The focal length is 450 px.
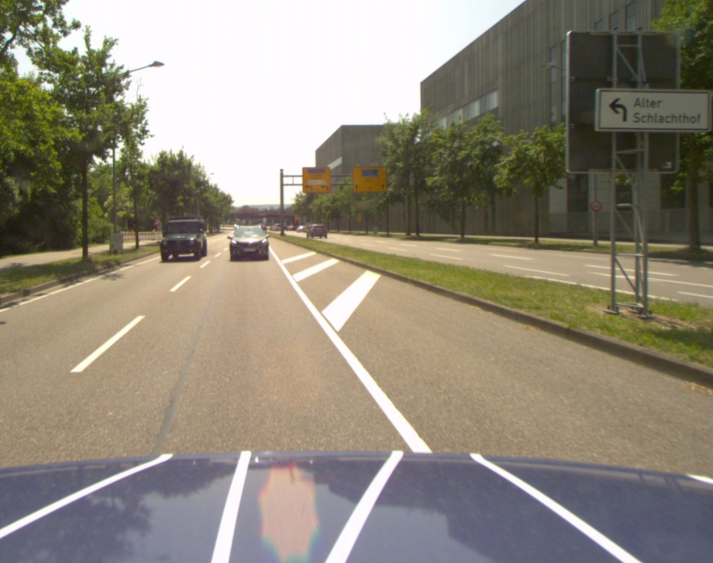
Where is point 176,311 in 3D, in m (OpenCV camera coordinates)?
(-3.56, 0.62, 8.30)

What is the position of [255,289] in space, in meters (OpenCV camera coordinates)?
(-2.65, 0.21, 11.22)

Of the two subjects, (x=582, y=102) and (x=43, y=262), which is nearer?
(x=582, y=102)

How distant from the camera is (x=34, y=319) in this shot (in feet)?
24.2

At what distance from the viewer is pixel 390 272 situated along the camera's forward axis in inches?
519

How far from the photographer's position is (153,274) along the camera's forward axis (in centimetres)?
1448

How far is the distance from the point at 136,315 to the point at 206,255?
14.6 meters

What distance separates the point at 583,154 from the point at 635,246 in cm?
2681

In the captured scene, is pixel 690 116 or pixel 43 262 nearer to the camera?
pixel 690 116

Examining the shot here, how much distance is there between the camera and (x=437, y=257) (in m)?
21.6

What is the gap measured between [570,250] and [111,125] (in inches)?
970

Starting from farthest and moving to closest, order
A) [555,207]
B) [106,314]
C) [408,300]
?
[555,207]
[408,300]
[106,314]

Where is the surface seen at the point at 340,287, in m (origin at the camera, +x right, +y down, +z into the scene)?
(-0.54, 0.13, 11.64)

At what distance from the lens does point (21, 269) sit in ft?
48.1

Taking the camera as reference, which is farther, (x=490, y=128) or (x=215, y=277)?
(x=490, y=128)

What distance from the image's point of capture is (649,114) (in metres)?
6.74

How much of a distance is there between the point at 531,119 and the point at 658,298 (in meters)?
37.5

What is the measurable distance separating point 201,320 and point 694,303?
373 inches

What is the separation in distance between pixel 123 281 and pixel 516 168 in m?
26.7

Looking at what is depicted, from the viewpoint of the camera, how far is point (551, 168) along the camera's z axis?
30610 mm

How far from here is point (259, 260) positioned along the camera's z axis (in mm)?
19585

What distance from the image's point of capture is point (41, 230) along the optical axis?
28.6 meters

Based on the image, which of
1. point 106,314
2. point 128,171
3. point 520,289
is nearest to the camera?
point 106,314
